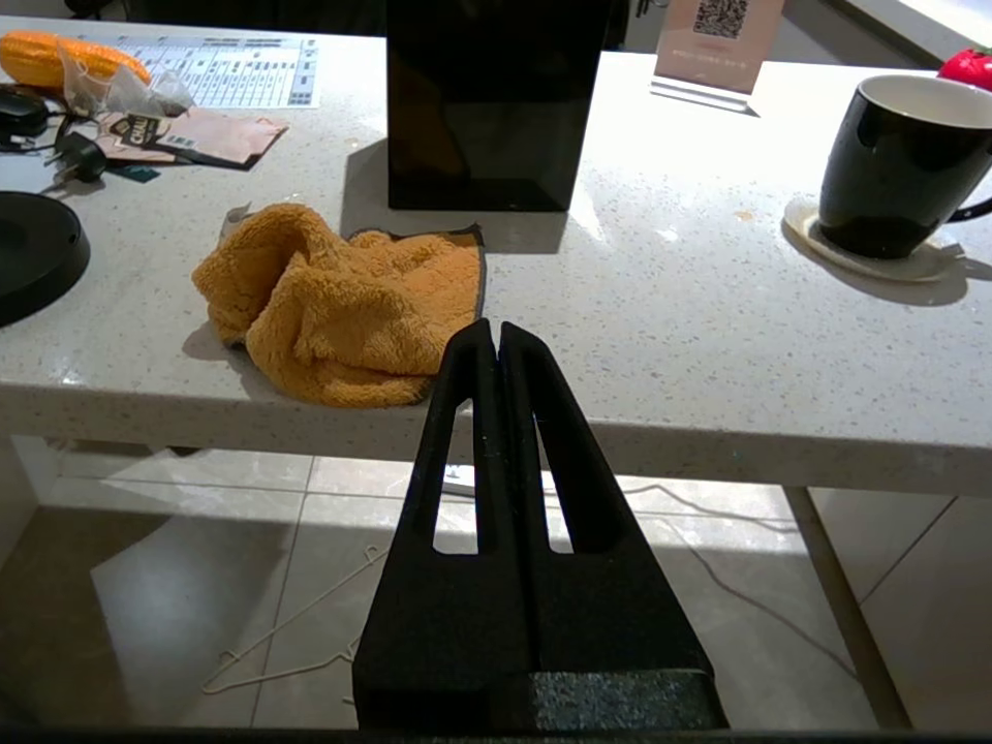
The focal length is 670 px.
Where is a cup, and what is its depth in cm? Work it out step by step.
Location: (907, 166)
Endpoints: (909, 255), (954, 82)
Size in pixels = √((954 - 909)² + (255 - 82)²) = 179 px
Actual size ≈ 11.5 cm
Depth = focal length × actual size / size in pixels = 670 × 11.5 / 179 = 43.0 cm
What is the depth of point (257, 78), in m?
0.66
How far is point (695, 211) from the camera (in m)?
0.50
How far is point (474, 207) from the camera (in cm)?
47.6
